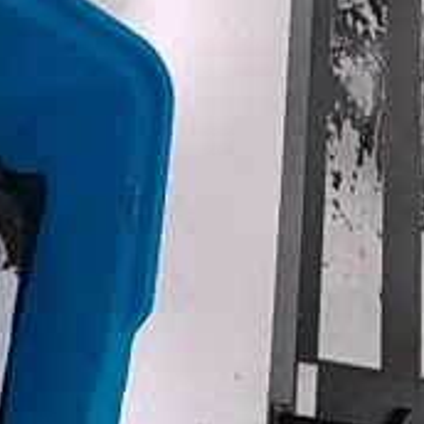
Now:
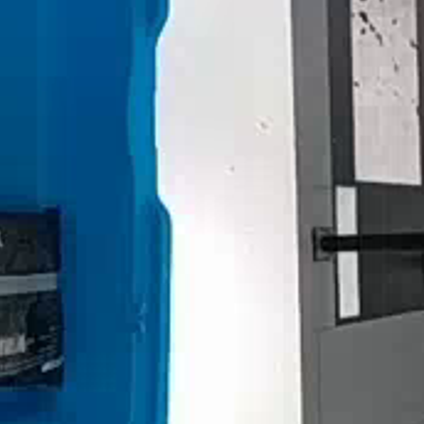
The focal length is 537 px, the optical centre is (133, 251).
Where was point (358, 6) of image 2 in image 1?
[331, 194]
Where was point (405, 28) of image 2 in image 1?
[372, 219]
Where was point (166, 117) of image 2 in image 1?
[136, 370]
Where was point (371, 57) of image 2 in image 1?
[340, 242]
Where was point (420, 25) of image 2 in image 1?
[385, 219]
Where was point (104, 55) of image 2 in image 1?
[77, 337]
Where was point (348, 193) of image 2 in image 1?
[310, 371]
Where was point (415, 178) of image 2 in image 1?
[375, 362]
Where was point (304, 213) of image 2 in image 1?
[264, 386]
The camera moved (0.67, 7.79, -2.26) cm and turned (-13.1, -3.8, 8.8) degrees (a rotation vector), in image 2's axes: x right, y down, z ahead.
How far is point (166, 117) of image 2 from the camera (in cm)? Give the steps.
Same point in image 1: (136, 370)
Lens distortion: small
With the camera's turn undone = (136, 370) rotated by (13.1, 3.8, -8.8) degrees = (180, 241)
Shift in y = 241 − 117 = 124 px
Pixels from centre = 241 − 251 = -10 px
Depth = (focal length × move down − pixels from centre × move ahead) ÷ shift = (537 × 7.79 − (-10) × (-2.26)) ÷ 124 = (4183.23 − 22.6) ÷ 124 = 4160.63 ÷ 124 = 33.6 cm
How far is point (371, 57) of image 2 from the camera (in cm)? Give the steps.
Same point in image 1: (340, 242)
Lens distortion: small
With the camera's turn undone = (340, 242) rotated by (13.1, 3.8, -8.8) degrees = (377, 78)
Shift in y = 78 − 57 = 21 px
Pixels from centre = 78 − 251 = -173 px
Depth = (focal length × move down − pixels from centre × move ahead) ÷ shift = (537 × 7.79 − (-173) × (-2.26)) ÷ 21 = (4183.23 − 390.98) ÷ 21 = 3792.25 ÷ 21 = 180.6 cm
